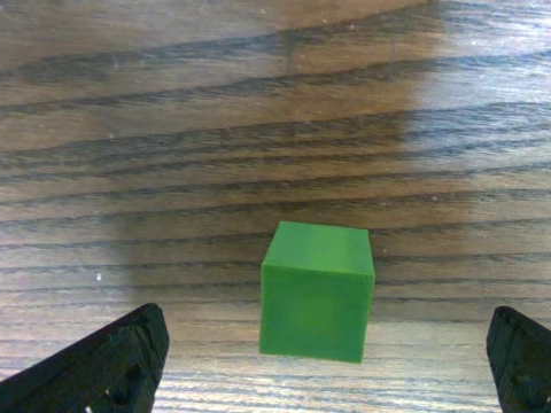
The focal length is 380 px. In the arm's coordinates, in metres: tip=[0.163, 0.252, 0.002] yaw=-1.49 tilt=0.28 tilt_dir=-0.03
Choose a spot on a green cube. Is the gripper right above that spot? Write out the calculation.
Green cube: pixel (316, 291)
Where the gripper would land: (332, 321)
Gap right in the picture ≈ -0.003 m
Gap up in the picture ≈ 0.013 m
Picture right, in the arm's axes = (cos(yaw), sin(yaw)) = (cos(-1.49), sin(-1.49)) = (0.081, -0.997)
Picture up, in the arm's axes = (-sin(yaw), cos(yaw)) = (0.997, 0.081)
Move = gap right × picture right + gap up × picture up = -0.003 × (0.081, -0.997) + 0.013 × (0.997, 0.081) = (0.013, 0.004) m
New position = tip + move = (0.163, 0.252) + (0.013, 0.004) = (0.176, 0.256) m
Distance to move = √(0.013² + 0.004²) = 0.014 m
Lined up (within 0.02 m)? 0.014 < 0.02, so yes
